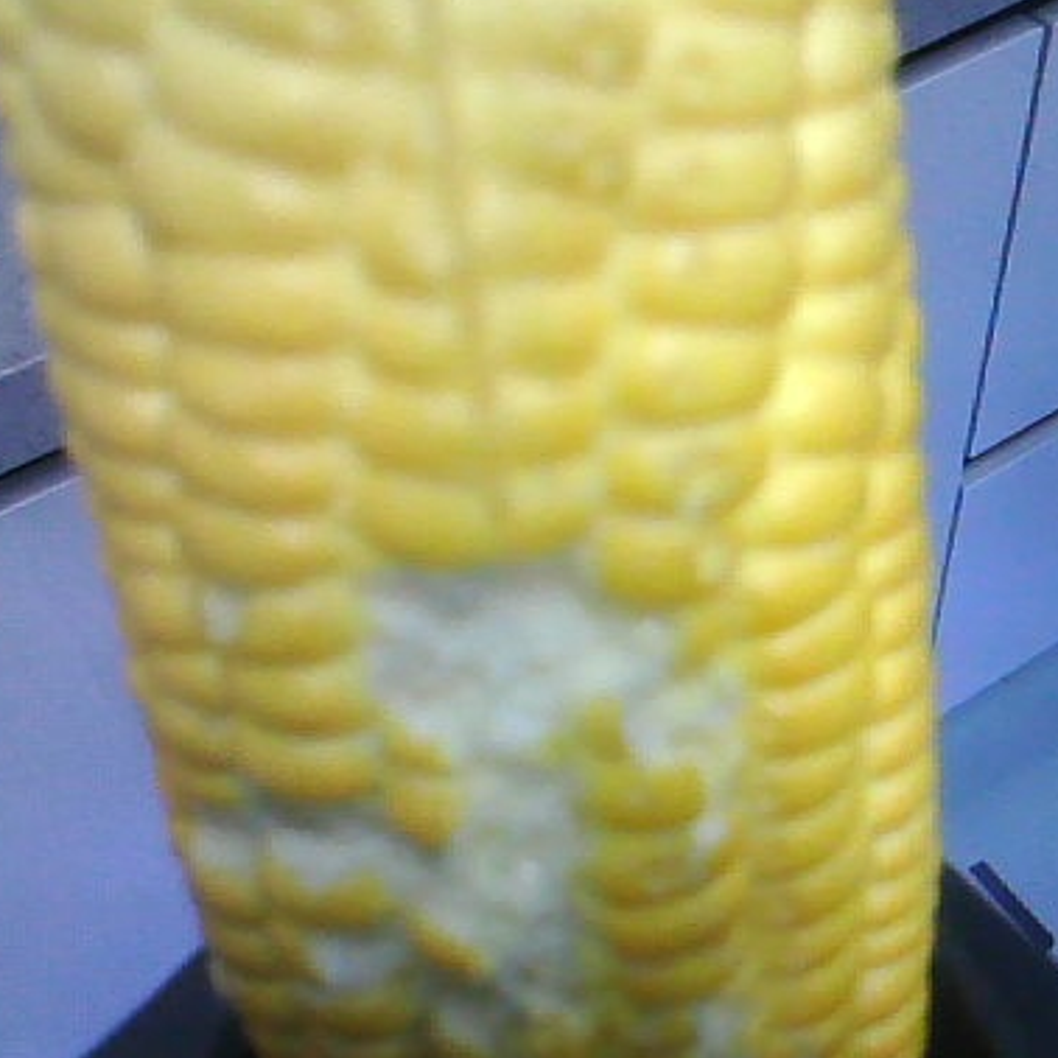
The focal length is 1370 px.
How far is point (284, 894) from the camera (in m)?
0.080
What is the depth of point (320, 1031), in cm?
8.5
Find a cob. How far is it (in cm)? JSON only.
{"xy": [477, 312], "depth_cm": 6.8}
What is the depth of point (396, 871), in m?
0.078
